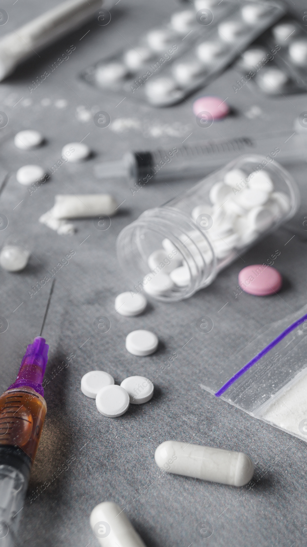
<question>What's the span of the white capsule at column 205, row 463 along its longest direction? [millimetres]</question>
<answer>21</answer>
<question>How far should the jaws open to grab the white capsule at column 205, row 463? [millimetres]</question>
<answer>7</answer>
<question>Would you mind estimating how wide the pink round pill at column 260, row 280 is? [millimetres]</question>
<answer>12</answer>
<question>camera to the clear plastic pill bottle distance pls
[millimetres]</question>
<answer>185</answer>
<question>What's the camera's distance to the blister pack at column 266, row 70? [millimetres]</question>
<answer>249</answer>
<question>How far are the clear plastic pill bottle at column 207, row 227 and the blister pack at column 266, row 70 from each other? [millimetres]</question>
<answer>93</answer>
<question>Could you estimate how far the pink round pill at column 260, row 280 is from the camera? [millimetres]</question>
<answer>183</answer>
